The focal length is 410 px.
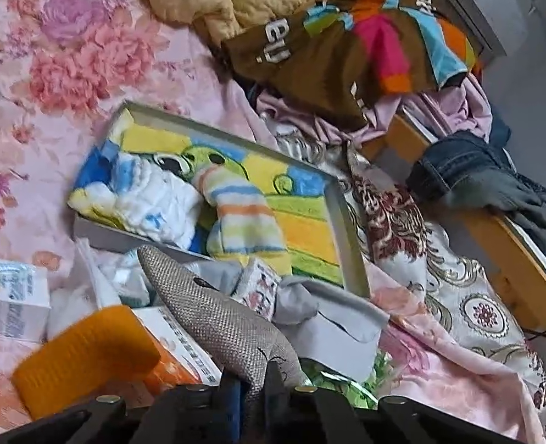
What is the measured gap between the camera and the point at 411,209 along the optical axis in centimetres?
62.6

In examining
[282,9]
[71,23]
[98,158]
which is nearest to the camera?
[98,158]

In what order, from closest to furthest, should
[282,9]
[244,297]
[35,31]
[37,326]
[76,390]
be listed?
[76,390] → [37,326] → [244,297] → [35,31] → [282,9]

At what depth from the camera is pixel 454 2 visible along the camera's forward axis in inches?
62.70

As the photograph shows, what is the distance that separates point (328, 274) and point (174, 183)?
0.741ft

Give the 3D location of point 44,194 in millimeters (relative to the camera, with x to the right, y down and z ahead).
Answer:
(-233, -34, 376)

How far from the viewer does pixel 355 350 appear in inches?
14.21

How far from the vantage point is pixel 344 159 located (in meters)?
0.735

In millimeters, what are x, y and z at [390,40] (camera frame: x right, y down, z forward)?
(228, -354, 720)

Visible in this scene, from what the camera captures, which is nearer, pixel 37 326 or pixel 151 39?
pixel 37 326

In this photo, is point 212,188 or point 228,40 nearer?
point 212,188

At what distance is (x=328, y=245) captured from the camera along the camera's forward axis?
577 millimetres

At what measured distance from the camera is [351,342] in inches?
14.43

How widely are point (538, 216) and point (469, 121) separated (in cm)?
35.7

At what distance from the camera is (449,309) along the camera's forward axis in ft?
1.765

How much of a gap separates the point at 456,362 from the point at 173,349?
1.215 feet

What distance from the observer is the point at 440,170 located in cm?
62.9

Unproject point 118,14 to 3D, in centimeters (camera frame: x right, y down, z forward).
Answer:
(-27.6, -39.3, 65.3)

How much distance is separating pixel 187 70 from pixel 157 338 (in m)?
0.563

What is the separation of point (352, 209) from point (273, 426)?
0.556 metres

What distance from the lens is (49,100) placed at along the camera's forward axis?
0.505 metres

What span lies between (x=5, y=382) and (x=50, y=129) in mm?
355

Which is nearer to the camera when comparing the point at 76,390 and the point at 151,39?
the point at 76,390
